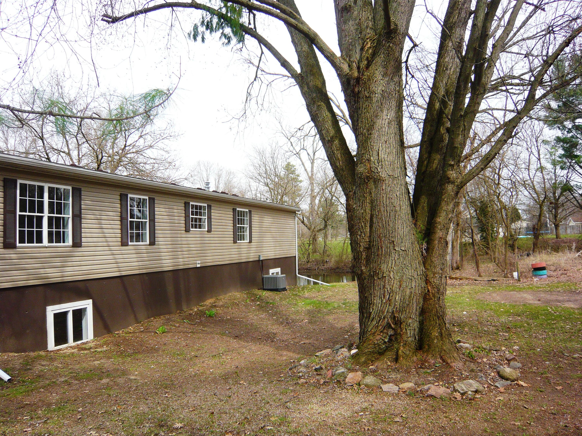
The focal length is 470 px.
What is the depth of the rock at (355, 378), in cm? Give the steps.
Edge pixels: (345, 378), (362, 378)
Physical size ≈ 19.6 cm
Size in the image = 362 − 345 = 17 px
Depth = focal length × physical size / size in the image = 470 × 19.6 / 17 = 541.9 cm
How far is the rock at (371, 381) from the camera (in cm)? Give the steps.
Edge pixels: (361, 379), (380, 385)
Physical size ≈ 22.7 cm
Size in the image = √((380 − 361)² + (385 − 379)²) = 20 px
Depth = focal length × physical size / size in the image = 470 × 22.7 / 20 = 533.5 cm
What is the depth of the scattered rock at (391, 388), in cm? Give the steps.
Edge pixels: (381, 386), (399, 389)
Physical size ≈ 19.8 cm
Size in the image = √((399 − 381)² + (389 − 386)²) = 18 px
Depth = focal length × physical size / size in the image = 470 × 19.8 / 18 = 517.0 cm
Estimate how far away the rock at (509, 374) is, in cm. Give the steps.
Edge pixels: (497, 371), (519, 376)
Physical size ≈ 25.8 cm
Size in the image = √((519 − 497)² + (376 − 371)²) = 23 px
Depth = focal length × physical size / size in the image = 470 × 25.8 / 23 = 527.2 cm
